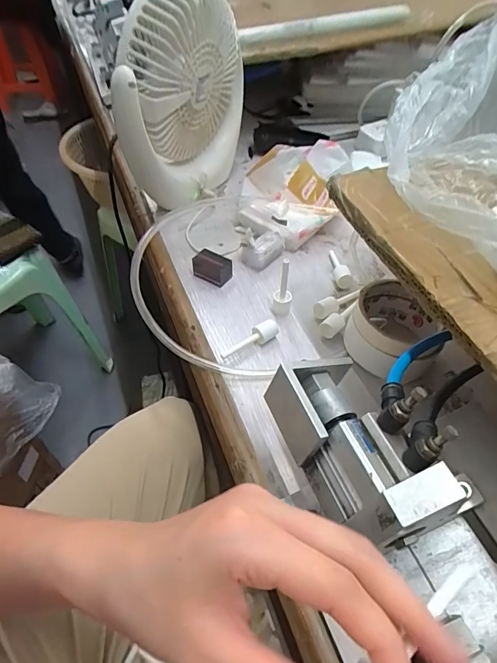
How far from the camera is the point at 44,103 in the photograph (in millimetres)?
2424

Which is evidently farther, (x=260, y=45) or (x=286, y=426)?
(x=260, y=45)

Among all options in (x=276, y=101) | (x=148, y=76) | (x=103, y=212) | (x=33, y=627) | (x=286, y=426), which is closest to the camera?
(x=286, y=426)

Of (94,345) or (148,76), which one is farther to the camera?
(94,345)

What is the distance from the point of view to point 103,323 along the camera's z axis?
1670mm

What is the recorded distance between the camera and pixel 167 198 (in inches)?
22.26

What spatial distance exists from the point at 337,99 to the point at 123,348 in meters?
1.243

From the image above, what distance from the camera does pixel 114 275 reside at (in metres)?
1.332

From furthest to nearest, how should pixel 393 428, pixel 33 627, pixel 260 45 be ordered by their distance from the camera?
pixel 260 45 → pixel 33 627 → pixel 393 428

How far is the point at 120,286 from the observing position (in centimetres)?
140.5

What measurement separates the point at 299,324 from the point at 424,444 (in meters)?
0.232

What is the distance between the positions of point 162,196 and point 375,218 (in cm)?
33.5

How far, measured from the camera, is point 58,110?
241.5 cm

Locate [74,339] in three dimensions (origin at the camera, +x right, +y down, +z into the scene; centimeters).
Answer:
(-58.2, 3.4, 140.2)

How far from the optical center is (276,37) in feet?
2.008

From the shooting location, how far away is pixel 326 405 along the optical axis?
0.272m

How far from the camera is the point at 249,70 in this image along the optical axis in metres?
0.707

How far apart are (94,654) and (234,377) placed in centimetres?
27.5

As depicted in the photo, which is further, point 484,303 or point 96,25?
point 96,25

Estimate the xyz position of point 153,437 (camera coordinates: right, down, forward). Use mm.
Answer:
(-93, 106, 398)

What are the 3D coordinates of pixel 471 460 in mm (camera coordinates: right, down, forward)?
(151, 88, 268)

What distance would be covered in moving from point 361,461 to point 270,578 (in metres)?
0.104

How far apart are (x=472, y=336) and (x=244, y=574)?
0.178m
